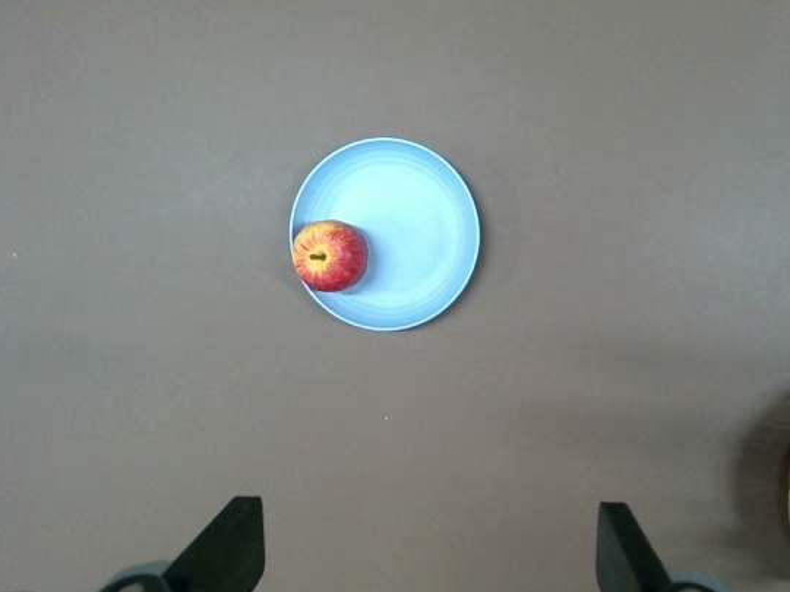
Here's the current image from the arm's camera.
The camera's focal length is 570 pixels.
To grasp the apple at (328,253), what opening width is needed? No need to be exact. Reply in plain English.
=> From the image, the width of the apple at (328,253) is estimated at 7 centimeters.
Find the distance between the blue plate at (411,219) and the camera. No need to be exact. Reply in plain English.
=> The distance between the lens and the blue plate at (411,219) is 60 centimeters.
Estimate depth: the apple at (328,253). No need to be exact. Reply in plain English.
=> Seen from the camera, the apple at (328,253) lies at a depth of 56 centimeters.
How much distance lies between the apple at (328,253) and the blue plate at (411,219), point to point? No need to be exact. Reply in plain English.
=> The actual distance between the apple at (328,253) and the blue plate at (411,219) is close to 10 centimeters.
